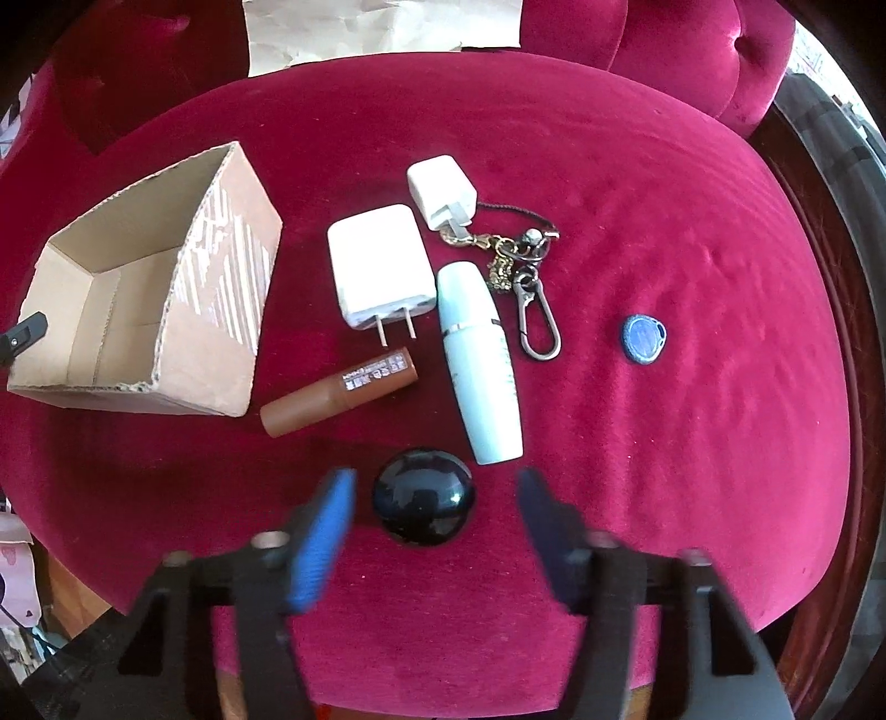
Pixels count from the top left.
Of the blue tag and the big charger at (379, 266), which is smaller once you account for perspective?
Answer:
the blue tag
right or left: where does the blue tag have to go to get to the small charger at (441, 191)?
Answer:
left
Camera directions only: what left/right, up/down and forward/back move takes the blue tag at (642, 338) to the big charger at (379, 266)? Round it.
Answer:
left: 0.13 meters / up: 0.03 meters / back: 0.01 meters
